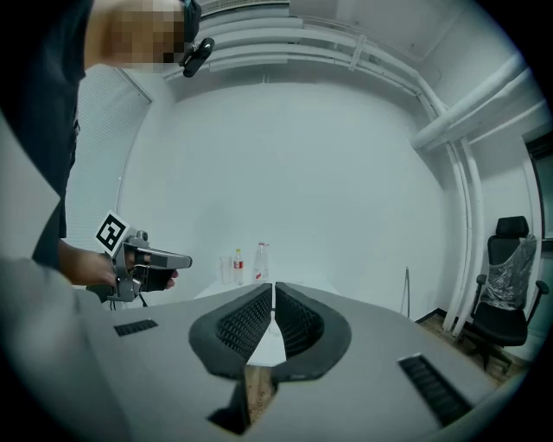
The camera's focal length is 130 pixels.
Question: From where this photo was taken, how far away is the surface at 342,197 in mm? Just the number.
Answer: 909

Question: What's the camera's distance to the surface at 183,194 in mm? Just the number.
Answer: 918

Question: Say the depth of the surface at 329,147. I need it in mm. Just the number.
Answer: 948

